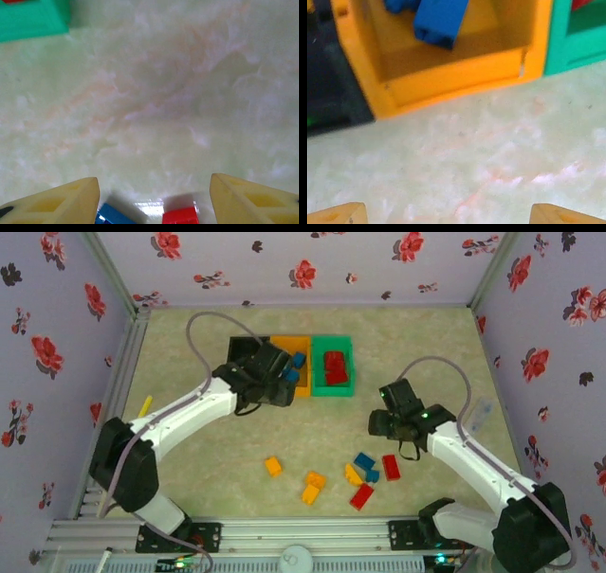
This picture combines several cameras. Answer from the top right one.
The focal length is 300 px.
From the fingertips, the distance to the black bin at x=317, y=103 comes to 127 mm.
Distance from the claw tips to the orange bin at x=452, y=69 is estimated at 110 mm.
